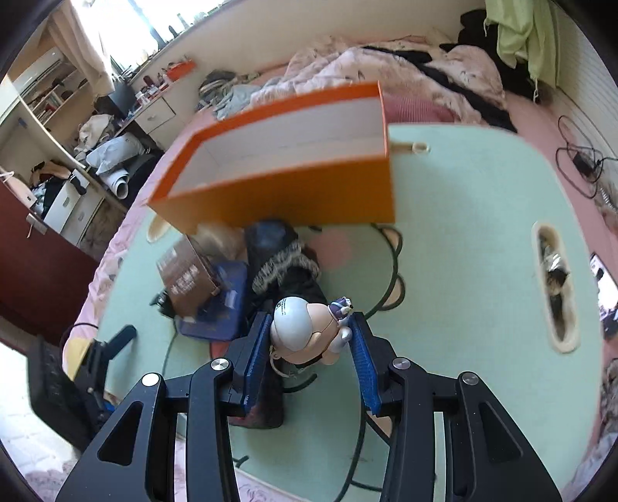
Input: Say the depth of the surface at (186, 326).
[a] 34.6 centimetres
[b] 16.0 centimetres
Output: b
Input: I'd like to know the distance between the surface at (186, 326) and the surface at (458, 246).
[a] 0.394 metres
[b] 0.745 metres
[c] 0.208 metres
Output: c
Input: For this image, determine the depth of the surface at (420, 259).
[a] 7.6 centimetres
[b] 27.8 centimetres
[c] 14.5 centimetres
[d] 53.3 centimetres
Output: c
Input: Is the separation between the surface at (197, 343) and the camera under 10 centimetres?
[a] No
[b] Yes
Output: a
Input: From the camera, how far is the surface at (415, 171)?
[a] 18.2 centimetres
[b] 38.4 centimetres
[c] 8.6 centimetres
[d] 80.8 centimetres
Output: a
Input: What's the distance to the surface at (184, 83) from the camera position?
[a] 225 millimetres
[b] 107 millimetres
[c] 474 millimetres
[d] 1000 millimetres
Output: d
